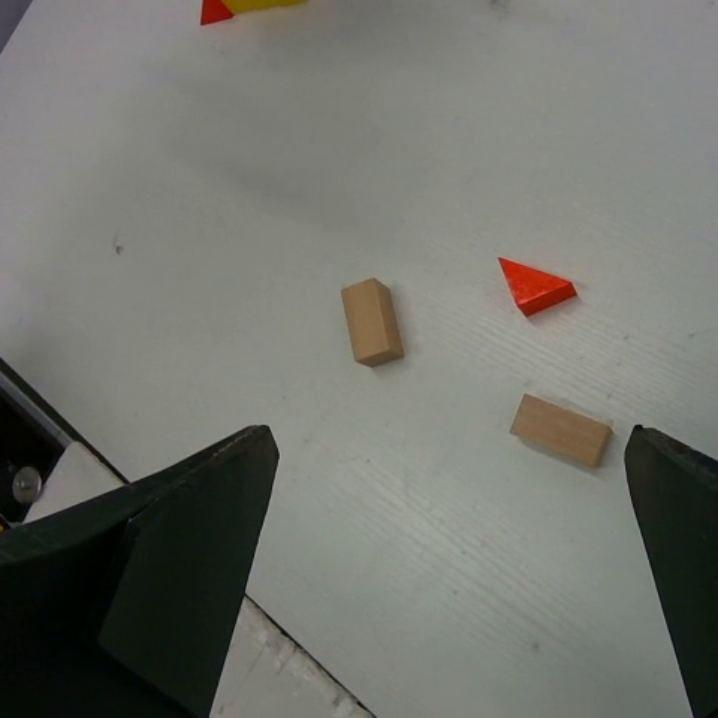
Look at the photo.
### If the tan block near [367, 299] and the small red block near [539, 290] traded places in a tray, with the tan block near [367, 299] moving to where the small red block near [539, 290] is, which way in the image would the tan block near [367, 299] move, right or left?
right

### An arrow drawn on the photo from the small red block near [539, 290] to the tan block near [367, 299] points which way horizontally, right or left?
left

